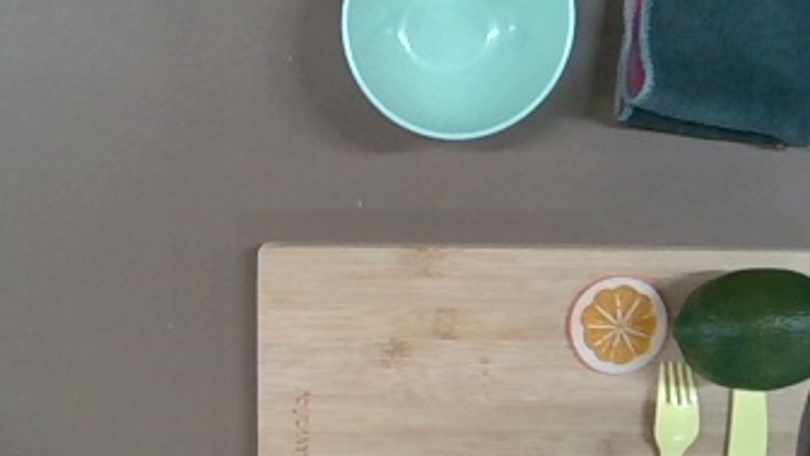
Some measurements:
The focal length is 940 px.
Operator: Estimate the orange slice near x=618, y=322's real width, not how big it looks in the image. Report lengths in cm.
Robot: approximately 5.6 cm
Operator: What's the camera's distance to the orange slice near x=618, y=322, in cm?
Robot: approximately 54.2 cm
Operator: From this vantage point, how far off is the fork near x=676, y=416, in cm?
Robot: approximately 54.6 cm
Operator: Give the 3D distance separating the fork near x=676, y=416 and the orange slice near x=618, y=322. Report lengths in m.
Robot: approximately 0.066 m
